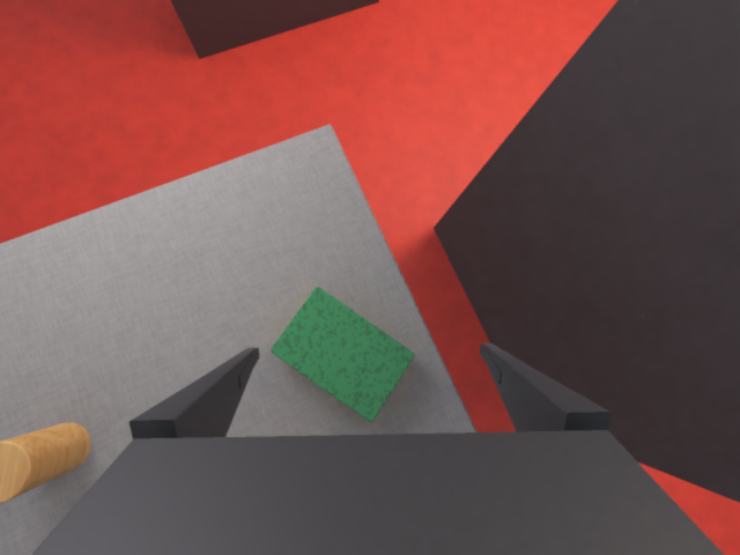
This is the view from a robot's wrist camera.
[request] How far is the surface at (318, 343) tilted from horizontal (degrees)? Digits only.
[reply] 0
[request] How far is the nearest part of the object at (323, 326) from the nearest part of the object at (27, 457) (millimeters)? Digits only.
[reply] 164
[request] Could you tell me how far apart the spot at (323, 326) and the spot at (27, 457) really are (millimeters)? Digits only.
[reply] 214
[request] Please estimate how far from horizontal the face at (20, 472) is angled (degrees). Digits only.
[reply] 0
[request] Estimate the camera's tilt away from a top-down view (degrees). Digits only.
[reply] 11
